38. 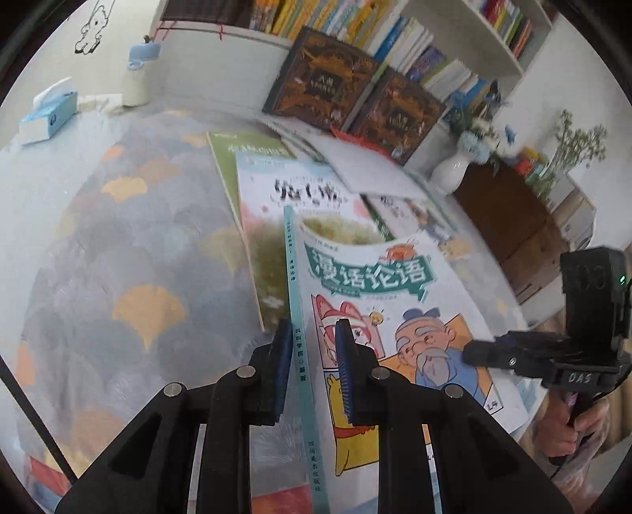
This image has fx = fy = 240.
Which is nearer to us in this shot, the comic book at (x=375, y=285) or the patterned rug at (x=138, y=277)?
the patterned rug
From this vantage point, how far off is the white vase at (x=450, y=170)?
~60.8 centimetres
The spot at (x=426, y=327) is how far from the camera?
~16.6 centimetres
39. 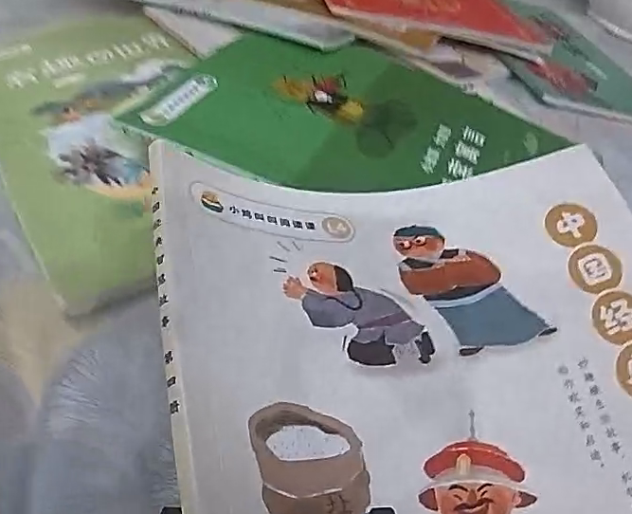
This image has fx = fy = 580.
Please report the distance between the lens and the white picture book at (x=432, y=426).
~15.6 centimetres
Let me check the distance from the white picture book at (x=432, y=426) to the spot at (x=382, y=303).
~4.3 centimetres
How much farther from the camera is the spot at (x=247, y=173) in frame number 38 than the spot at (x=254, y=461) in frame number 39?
13.1 centimetres
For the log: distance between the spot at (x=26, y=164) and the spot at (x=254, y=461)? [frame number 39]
~18.8 centimetres
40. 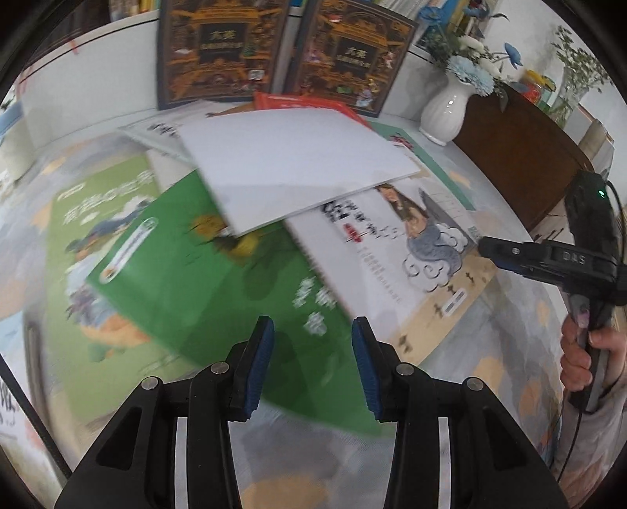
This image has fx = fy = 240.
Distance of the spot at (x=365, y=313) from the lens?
~14.3 centimetres
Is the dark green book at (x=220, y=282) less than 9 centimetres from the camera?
no
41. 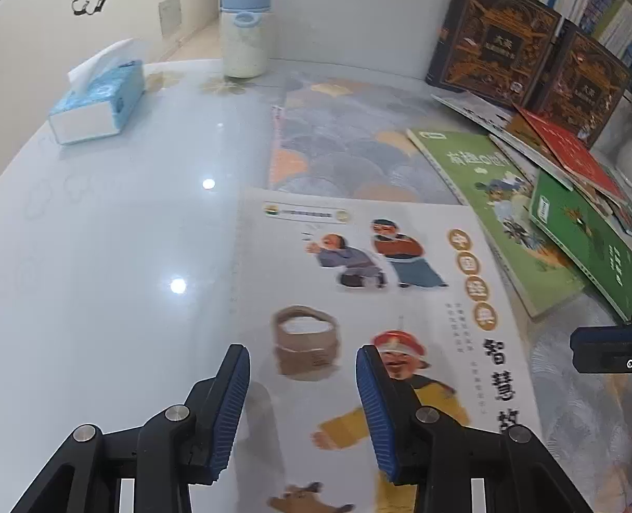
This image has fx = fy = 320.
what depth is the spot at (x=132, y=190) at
~24.2 centimetres
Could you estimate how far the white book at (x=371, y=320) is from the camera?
~15.9 centimetres
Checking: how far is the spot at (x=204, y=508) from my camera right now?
~10.6 centimetres
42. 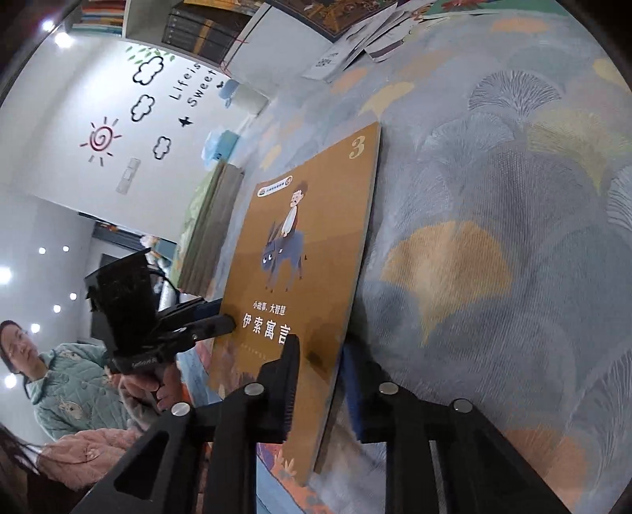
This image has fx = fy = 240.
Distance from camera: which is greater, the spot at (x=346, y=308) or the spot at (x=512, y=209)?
the spot at (x=346, y=308)
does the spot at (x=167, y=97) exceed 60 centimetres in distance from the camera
yes
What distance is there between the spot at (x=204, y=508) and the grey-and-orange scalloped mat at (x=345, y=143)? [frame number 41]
~30.2 centimetres
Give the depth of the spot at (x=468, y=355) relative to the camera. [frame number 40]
~16.2 centimetres
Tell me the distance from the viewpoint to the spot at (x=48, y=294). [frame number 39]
~20.3 centimetres
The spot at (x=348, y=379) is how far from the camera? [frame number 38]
~7.8 centimetres
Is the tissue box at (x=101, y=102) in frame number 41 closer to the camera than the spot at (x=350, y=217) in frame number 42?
no
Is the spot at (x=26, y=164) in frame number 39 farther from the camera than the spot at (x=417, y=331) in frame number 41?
yes
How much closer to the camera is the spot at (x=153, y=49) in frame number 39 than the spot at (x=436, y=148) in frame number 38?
32.3 centimetres
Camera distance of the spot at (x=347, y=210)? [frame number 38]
~29.5 centimetres
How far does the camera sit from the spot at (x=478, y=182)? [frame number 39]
~22.0 centimetres
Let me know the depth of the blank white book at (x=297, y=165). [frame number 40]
~19.4 centimetres
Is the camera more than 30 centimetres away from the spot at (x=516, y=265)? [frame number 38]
yes
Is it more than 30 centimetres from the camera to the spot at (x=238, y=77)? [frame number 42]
yes
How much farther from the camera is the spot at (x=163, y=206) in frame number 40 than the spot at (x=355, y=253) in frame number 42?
2.4 centimetres
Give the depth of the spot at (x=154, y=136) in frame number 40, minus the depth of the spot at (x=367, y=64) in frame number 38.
-20.2 centimetres
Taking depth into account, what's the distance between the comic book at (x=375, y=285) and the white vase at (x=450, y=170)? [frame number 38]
~62.4 centimetres
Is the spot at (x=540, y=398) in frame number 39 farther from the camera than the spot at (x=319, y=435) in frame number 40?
yes
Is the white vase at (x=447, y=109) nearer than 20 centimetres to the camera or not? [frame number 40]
no
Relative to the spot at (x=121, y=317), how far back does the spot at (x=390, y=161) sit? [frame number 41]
~11.1 centimetres
